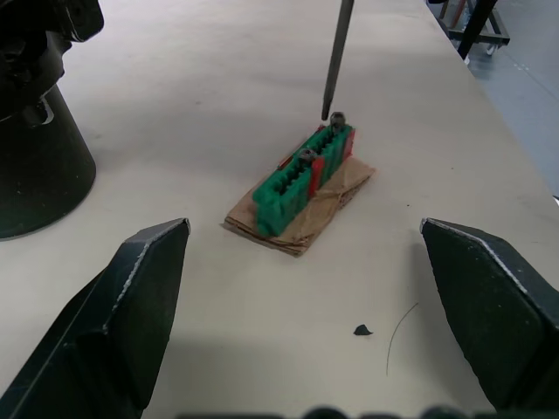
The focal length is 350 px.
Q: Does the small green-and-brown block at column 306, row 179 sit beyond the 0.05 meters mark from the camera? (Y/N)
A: Y
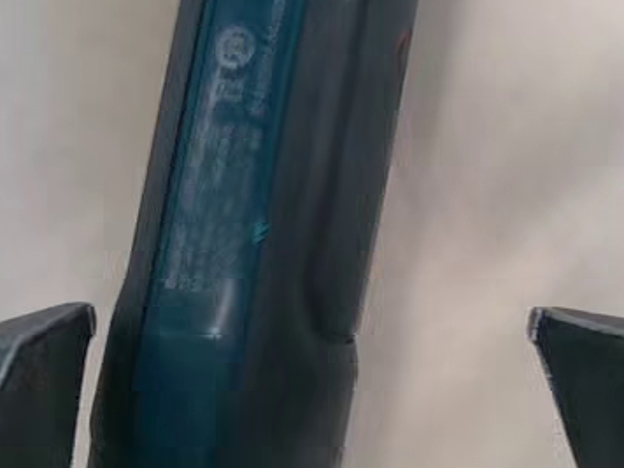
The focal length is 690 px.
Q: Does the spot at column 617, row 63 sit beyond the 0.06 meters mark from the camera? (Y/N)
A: Y
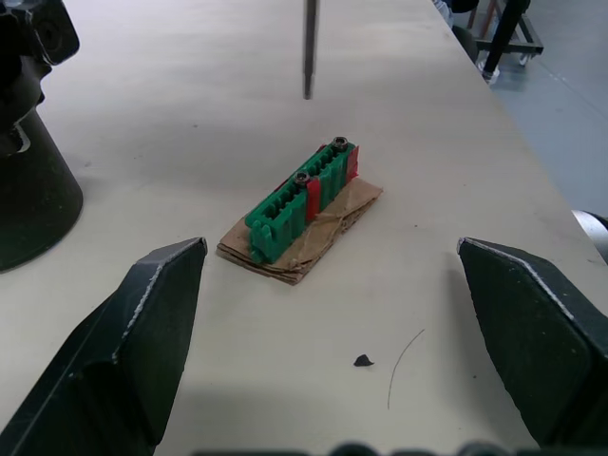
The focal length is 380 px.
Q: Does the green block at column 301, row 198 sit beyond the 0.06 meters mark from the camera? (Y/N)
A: Y
